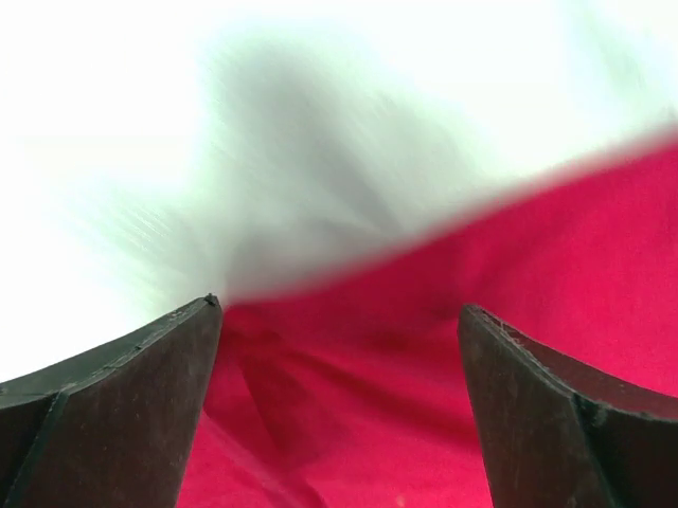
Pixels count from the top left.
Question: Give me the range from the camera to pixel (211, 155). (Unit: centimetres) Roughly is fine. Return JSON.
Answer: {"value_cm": 14}

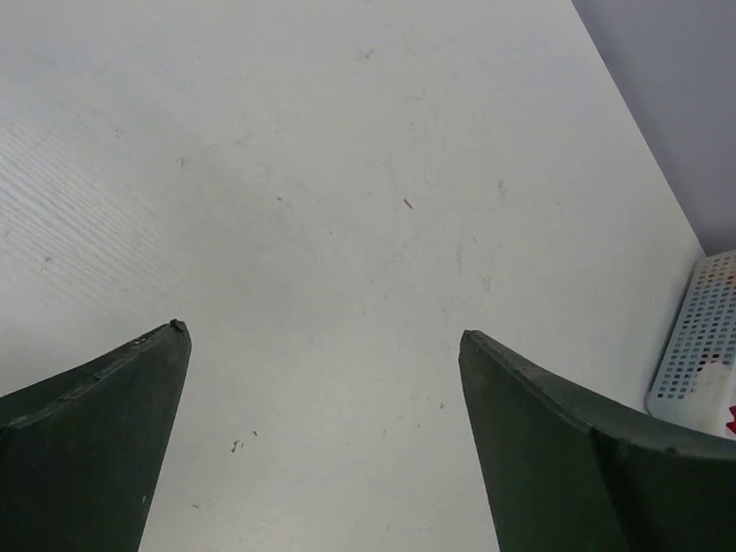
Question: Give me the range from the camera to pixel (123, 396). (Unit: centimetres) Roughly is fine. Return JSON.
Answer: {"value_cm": 10}

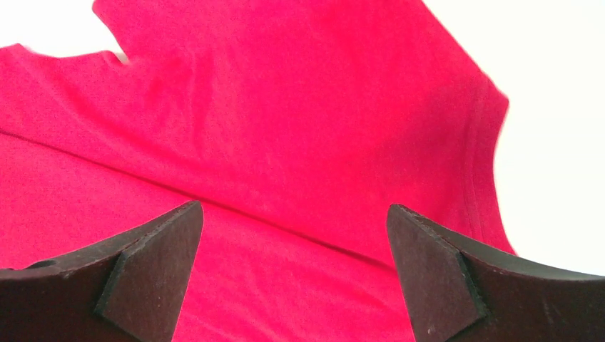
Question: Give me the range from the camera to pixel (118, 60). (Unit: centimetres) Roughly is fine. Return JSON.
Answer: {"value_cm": 27}

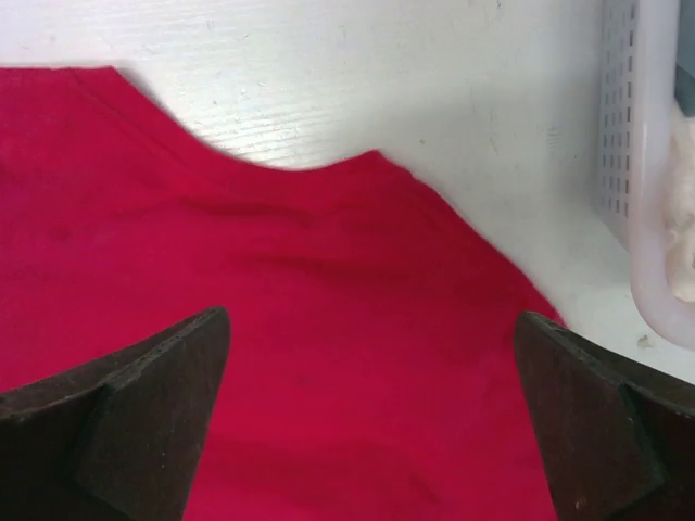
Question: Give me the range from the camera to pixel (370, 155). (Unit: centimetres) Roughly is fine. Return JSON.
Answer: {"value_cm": 26}

